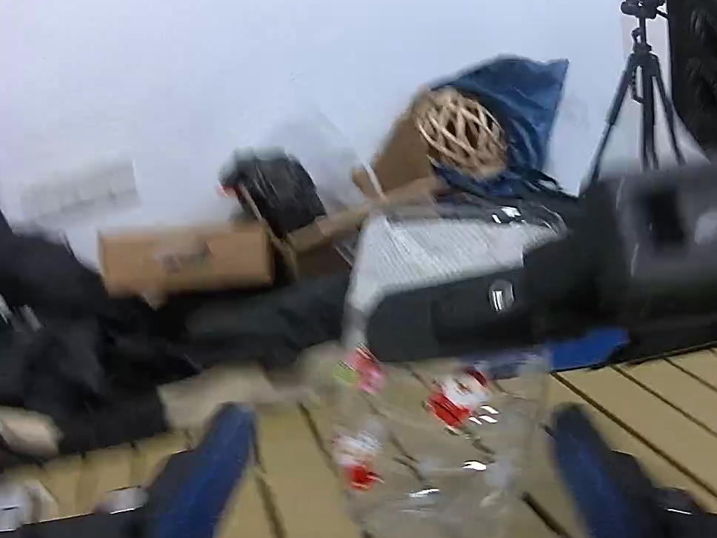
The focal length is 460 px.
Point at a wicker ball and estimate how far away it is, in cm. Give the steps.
Position in the image: (462, 136)
Endpoints: (414, 115), (505, 147)
Size in the image = sqrt((505 - 414)**2 + (147 - 115)**2) = 96 px
True size ~ 19.4 cm
Distance from the camera = focal length * true size / size in the image = 460 * 19.4 / 96 = 93.0 cm
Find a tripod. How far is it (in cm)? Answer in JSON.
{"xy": [644, 72], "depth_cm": 88.6}
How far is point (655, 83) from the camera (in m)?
0.887
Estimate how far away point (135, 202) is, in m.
0.766
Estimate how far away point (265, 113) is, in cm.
81.4
